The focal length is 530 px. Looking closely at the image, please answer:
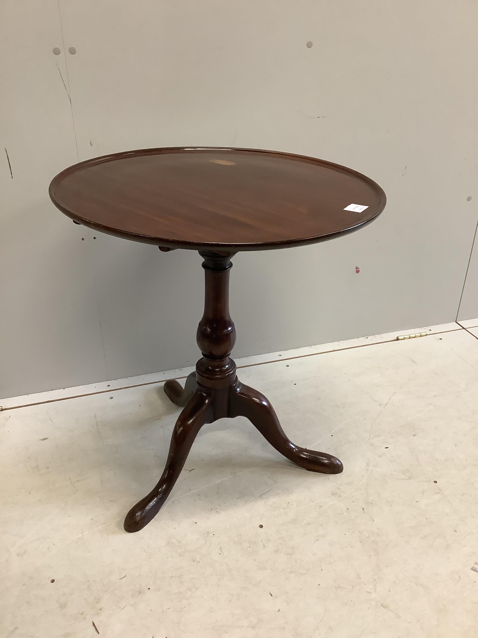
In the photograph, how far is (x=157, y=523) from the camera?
1.39 m

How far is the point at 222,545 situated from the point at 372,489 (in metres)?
0.47

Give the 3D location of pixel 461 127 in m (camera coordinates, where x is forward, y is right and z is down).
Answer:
(1.96, 0.83, -0.71)

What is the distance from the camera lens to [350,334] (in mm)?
2225

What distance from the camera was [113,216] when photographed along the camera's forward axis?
102 centimetres

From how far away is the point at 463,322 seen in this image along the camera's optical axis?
240cm

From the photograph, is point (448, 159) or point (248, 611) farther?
point (448, 159)

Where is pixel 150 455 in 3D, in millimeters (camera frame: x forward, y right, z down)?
(1611, -271, 415)

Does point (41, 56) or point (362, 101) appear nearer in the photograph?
point (41, 56)

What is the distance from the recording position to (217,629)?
1144mm

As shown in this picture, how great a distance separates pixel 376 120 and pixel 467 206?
0.58 meters

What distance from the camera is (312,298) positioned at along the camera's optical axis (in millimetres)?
2064

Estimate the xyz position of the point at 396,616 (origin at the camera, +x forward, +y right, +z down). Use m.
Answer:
(1.18, 0.35, 0.66)

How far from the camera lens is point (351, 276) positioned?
2084 mm

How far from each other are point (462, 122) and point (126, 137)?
4.03 feet

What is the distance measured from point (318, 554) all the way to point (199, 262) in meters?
1.00

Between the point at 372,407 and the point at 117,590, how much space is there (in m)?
1.02

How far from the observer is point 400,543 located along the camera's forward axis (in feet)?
4.42

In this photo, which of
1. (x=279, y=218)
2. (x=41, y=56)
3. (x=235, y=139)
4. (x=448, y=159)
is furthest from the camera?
(x=448, y=159)

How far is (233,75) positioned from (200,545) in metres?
1.34

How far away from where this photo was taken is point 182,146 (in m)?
1.60

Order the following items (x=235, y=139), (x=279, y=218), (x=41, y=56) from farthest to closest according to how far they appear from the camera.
(x=235, y=139), (x=41, y=56), (x=279, y=218)
